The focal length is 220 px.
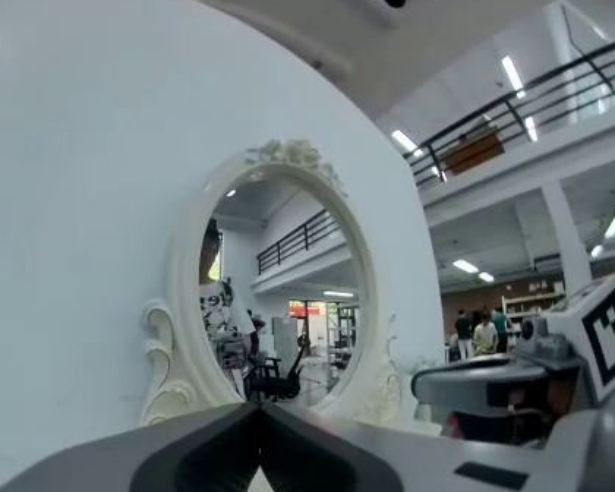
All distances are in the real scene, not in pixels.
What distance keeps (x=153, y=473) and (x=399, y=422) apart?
2.444 feet

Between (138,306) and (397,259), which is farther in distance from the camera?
(397,259)

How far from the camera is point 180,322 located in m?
0.285

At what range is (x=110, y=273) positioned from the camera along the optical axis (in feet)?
0.921

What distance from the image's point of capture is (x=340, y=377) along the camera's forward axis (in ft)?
1.630

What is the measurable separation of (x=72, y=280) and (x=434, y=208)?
11.607ft

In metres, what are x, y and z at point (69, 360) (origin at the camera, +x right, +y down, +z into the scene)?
(-0.373, 0.165, 0.192)

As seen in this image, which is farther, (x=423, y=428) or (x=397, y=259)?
(x=397, y=259)

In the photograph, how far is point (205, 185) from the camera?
1.302 feet

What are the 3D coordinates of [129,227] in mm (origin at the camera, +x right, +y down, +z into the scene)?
(-312, -48, 323)

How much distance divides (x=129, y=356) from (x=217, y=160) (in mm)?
443

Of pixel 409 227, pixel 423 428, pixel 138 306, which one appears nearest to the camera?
pixel 138 306

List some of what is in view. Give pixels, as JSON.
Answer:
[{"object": "mirror", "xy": [281, 303]}]

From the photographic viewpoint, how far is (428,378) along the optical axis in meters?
0.154

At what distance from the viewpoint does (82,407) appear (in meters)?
0.175

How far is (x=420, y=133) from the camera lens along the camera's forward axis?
4.554m

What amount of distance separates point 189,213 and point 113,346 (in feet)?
0.880

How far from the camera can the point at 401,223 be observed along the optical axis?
92.6 centimetres
